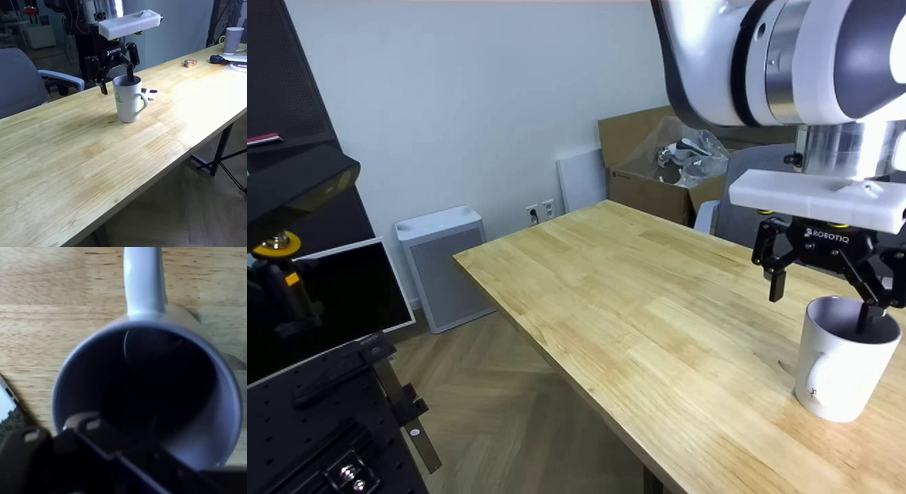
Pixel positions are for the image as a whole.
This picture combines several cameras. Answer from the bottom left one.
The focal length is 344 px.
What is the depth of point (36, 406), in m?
0.296
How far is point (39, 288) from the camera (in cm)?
26.8
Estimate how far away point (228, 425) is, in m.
0.158
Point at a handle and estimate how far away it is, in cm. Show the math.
Location: (142, 271)
Endpoints: (124, 275), (162, 270)
Size in the image = √((162 − 124)² + (275 − 270)²) = 38 px
True size ≈ 1.9 cm
Distance from the camera = focal length × true size / size in the image = 344 × 1.9 / 38 = 17.2 cm
